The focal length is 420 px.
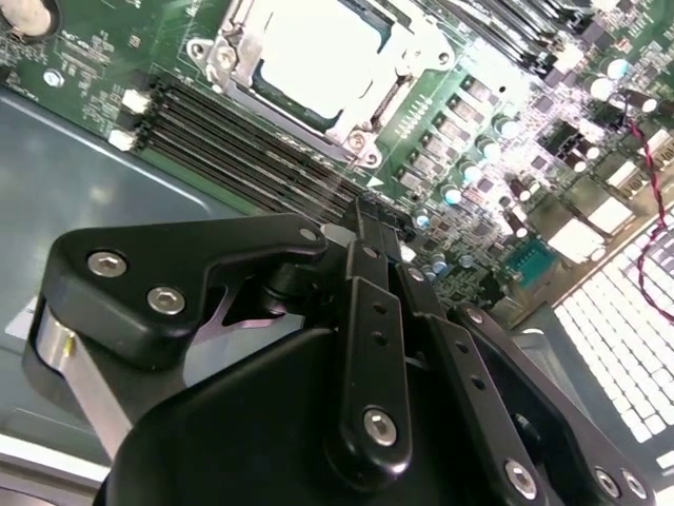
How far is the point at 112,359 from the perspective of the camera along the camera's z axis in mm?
68

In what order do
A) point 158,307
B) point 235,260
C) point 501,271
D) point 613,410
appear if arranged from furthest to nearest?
point 501,271 → point 613,410 → point 235,260 → point 158,307

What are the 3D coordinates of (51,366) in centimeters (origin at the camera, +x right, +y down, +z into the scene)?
(-5.2, 2.1, 7.5)

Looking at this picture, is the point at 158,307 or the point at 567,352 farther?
the point at 567,352

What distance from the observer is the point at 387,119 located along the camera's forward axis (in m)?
0.20

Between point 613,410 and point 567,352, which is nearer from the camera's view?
point 613,410

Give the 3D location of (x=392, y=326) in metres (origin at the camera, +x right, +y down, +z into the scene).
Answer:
(0.012, 0.016, 0.088)

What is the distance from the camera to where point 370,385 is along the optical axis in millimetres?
69

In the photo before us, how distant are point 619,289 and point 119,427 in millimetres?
205

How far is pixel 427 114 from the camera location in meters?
0.20

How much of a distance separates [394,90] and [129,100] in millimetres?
116

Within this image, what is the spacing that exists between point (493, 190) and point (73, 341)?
0.663 ft

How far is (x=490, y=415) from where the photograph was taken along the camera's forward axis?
7.5cm

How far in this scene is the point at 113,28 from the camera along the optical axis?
18.0 cm

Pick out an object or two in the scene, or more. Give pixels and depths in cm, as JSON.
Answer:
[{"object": "cpu", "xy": [316, 58], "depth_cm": 17.8}]

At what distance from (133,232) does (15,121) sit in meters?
0.16

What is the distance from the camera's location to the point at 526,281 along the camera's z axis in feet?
0.78

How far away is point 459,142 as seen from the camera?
0.673 ft
